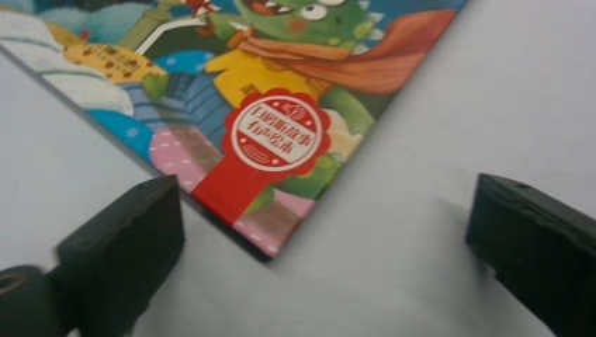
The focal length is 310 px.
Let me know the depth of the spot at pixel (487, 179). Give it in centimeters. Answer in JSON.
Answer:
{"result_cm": 8.0}
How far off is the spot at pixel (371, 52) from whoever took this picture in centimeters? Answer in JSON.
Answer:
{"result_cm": 12.1}
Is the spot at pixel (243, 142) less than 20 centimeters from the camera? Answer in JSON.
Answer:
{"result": true}
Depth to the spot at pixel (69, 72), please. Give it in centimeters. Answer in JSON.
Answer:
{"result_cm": 12.3}
